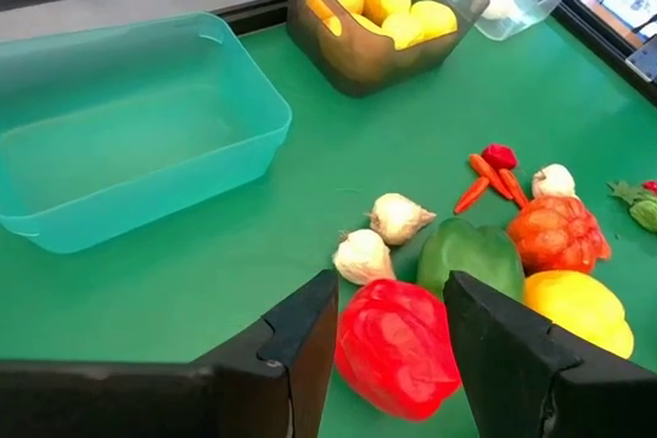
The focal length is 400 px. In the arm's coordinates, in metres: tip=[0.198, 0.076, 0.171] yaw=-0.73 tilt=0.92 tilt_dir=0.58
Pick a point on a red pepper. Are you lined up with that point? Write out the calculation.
Red pepper: at (396, 364)
Going straight down, the gripper lands at: (275, 385)
Error right in the picture ≈ 0.056 m
Error up in the picture ≈ 0.005 m
Picture right, in the arm's axes = (cos(yaw), sin(yaw)) = (cos(-0.73), sin(-0.73)) = (0.745, -0.667)
Picture up, in the arm's axes = (-sin(yaw), cos(yaw)) = (0.667, 0.745)
Move = error right · picture right + error up · picture up = 0.056 · (0.745, -0.667) + 0.005 · (0.667, 0.745) = (0.045, -0.034) m
Target = tip + move = (0.198, 0.076) + (0.045, -0.034) = (0.243, 0.042) m
Length of the move = √(0.045² + (-0.034)²) = 0.056 m
Lined up (within 0.02 m)? 0.056 ≥ 0.02, so no
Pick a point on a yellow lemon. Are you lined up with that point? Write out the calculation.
Yellow lemon: at (400, 26)
Going straight down, the gripper lands at: (275, 385)
Error right in the picture ≈ 0.088 m
Error up in the picture ≈ 0.341 m
Picture right, in the arm's axes = (cos(yaw), sin(yaw)) = (cos(-0.73), sin(-0.73)) = (0.745, -0.667)
Picture up, in the arm's axes = (-sin(yaw), cos(yaw)) = (0.667, 0.745)
Move = error right · picture right + error up · picture up = 0.088 · (0.745, -0.667) + 0.341 · (0.667, 0.745) = (0.293, 0.195) m
Target = tip + move = (0.198, 0.076) + (0.293, 0.195) = (0.491, 0.271) m
Length of the move = √(0.293² + 0.195²) = 0.352 m
Lined up (within 0.02 m)? 0.352 ≥ 0.02, so no
